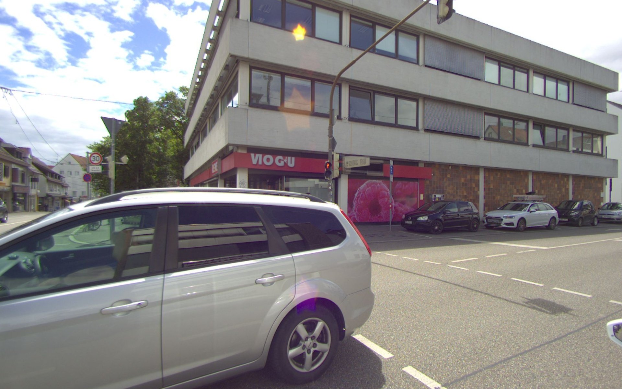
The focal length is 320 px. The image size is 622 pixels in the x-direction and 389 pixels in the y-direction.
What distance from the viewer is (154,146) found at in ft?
141

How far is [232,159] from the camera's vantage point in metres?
13.7

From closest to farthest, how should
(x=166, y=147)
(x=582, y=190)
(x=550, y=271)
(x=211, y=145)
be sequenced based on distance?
(x=550, y=271)
(x=211, y=145)
(x=582, y=190)
(x=166, y=147)

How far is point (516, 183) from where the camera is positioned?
74.7 ft

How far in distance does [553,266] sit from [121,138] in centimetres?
4229

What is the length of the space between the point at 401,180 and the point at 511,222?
577 centimetres

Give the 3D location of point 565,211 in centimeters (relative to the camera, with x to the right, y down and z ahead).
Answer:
(1527, 87, 1933)

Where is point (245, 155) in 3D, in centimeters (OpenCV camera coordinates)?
(-295, -172, 1382)

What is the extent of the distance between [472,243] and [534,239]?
326 centimetres

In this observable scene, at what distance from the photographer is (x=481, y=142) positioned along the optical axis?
20280mm

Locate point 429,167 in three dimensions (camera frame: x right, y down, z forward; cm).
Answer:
(684, -168, 1883)

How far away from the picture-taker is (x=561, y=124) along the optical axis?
996 inches

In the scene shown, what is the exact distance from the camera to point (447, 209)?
14289 mm

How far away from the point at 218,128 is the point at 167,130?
126ft

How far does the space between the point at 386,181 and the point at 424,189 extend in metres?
2.79

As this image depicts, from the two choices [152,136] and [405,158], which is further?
[152,136]

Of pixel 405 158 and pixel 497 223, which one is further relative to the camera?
pixel 405 158

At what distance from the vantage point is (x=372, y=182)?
17364 millimetres

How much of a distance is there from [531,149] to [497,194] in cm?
420

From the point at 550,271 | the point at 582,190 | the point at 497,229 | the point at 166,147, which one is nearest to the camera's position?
the point at 550,271

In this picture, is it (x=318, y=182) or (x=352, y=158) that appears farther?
(x=318, y=182)

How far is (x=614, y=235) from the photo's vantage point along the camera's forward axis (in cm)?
1289

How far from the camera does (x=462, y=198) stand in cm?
2038
